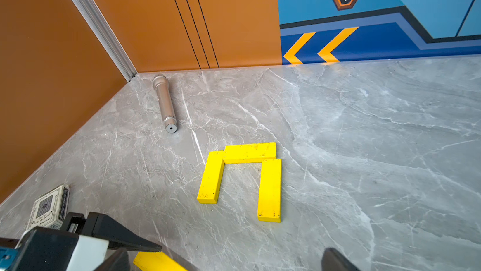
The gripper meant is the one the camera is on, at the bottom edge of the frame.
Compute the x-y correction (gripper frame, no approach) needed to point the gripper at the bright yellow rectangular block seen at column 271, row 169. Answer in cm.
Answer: Go 6.8 centimeters right and 7.6 centimeters down.
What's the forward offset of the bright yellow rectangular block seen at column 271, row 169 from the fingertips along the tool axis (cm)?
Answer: About 19.3 centimeters along the axis.
